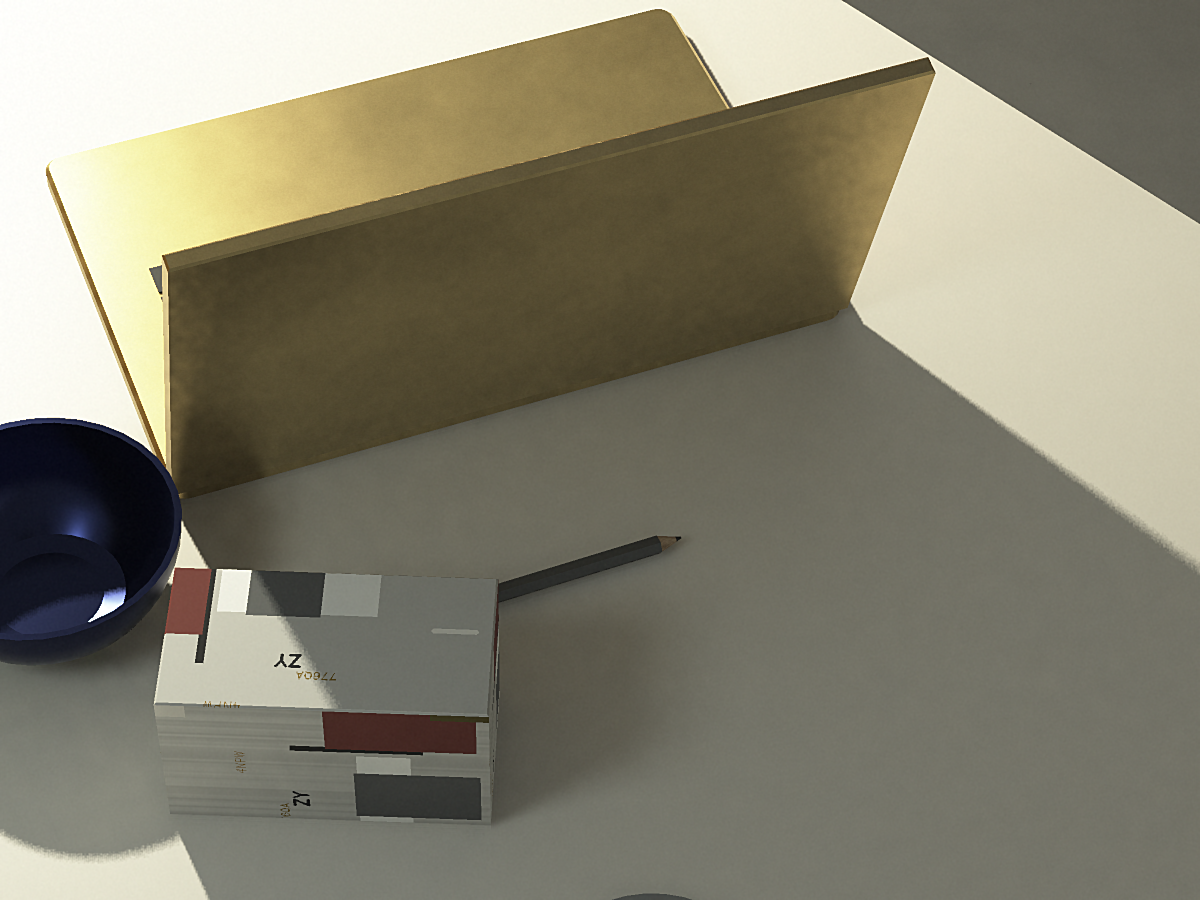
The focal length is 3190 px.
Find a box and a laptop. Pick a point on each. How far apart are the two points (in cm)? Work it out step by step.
Box: pixel (330, 696), depth ≈ 122.1 cm
Laptop: pixel (470, 250), depth ≈ 126.9 cm
Gap in the image plane ≈ 18.1 cm
Depth gap = 126.9 - 122.1 = 4.8 cm
Straight-line distance = √(gap in the image plane² + depth gap²) = √(18.1² + 4.8²) = 18.7 cm
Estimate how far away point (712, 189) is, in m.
1.298
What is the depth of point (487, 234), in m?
1.262
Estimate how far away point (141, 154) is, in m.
1.503
